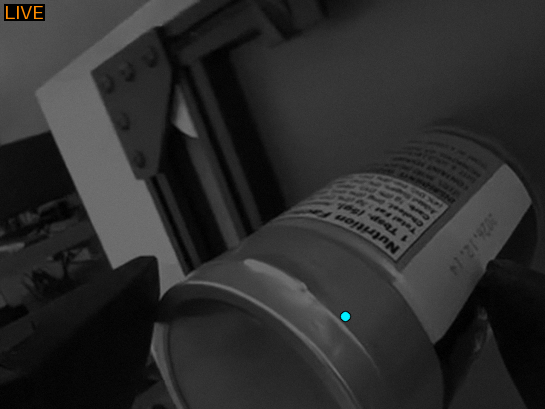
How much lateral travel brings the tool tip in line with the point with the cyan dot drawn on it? right by 0.4 cm
